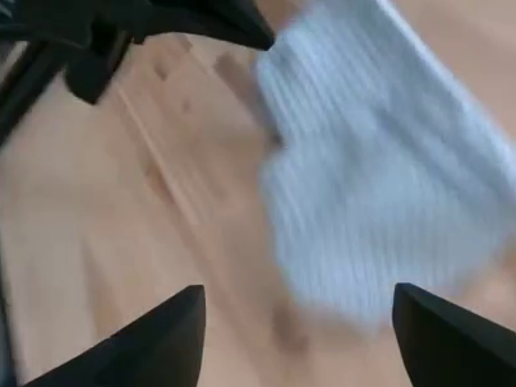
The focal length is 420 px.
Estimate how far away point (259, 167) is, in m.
0.288
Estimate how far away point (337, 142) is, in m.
0.254
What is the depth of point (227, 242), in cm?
28.6
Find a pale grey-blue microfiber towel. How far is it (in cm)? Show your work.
Location: (405, 190)
Endpoints: (275, 245), (458, 82)
Size in pixels = √((458 − 275)² + (245 − 82)²) = 245 px
Actual size ≈ 13.8 cm
Depth = focal length × actual size ÷ size in pixels = 420 × 13.8 ÷ 245 = 23.7 cm
